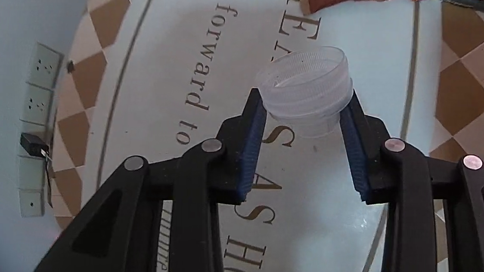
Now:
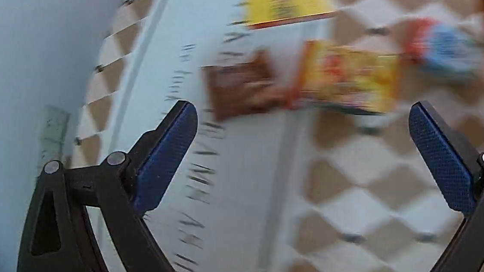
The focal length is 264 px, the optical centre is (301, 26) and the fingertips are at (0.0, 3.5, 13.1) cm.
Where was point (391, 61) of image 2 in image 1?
out of view
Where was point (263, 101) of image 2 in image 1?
out of view
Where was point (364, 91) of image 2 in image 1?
out of view
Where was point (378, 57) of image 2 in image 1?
out of view
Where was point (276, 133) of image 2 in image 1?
[398, 25]
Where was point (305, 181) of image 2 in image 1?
[438, 90]
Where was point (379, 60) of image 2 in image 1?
out of view
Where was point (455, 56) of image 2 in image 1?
out of view
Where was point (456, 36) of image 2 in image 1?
out of view
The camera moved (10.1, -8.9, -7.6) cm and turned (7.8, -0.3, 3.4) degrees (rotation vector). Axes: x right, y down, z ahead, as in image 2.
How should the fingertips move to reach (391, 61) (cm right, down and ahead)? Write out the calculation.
Same point in image 1: out of view, so can't triangulate
Estimated depth ≈ 27.1 cm
Right of the camera ≈ 9.7 cm
Down from the camera ≈ 3.7 cm
From the fingertips = (right, down, depth) − fingertips = (9.7, 3.7, 27.1) − (0.0, 3.5, 13.1) = (9.7, 0.2, 14.0) cm
If I closed now, would that point be between the fingertips? no
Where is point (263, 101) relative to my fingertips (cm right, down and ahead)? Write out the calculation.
Same point in image 1: out of view, so can't triangulate
Estimated depth ≈ 26.2 cm
Right of the camera ≈ -3.9 cm
Down from the camera ≈ 7.7 cm
From the fingertips = (right, down, depth) − fingertips = (-3.9, 7.7, 26.2) − (0.0, 3.5, 13.1) = (-3.9, 4.2, 13.1) cm
If I closed now, would that point be between the fingertips? no
